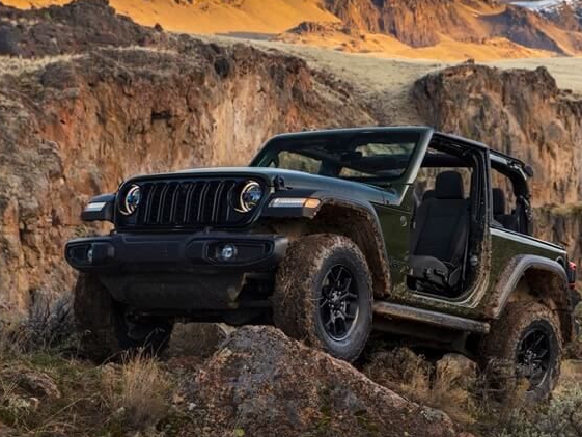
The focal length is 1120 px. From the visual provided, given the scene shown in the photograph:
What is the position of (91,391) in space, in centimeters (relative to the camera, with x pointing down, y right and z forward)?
(103, -119, 675)

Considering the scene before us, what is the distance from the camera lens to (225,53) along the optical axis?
65.8m

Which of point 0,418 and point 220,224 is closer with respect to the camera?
point 0,418

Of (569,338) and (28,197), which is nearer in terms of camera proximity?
(569,338)

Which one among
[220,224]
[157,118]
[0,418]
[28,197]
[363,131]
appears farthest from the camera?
[157,118]

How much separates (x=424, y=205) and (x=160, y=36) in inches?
2304

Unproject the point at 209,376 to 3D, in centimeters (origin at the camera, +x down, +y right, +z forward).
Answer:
(89, -46, 636)

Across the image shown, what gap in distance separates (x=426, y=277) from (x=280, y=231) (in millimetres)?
1952

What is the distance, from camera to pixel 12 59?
59.0 metres

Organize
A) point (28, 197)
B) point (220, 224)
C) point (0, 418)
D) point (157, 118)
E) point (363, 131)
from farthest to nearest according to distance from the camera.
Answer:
1. point (157, 118)
2. point (28, 197)
3. point (363, 131)
4. point (220, 224)
5. point (0, 418)

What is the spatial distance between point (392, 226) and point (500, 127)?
7173 centimetres

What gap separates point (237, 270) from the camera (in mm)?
7236

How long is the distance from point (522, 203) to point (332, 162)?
2535 millimetres

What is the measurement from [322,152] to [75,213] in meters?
40.8

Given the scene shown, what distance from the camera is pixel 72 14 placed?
67697 mm

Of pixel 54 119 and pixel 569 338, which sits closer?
pixel 569 338

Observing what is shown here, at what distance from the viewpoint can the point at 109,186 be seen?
177 feet

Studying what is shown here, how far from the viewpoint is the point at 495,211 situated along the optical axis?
10490 millimetres

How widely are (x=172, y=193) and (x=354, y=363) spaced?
7.17ft

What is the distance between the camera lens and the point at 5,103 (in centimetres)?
5326

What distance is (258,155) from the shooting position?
9.98 meters

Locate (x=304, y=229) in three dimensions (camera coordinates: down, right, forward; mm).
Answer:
(80, 95, 7841)

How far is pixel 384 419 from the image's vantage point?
649cm
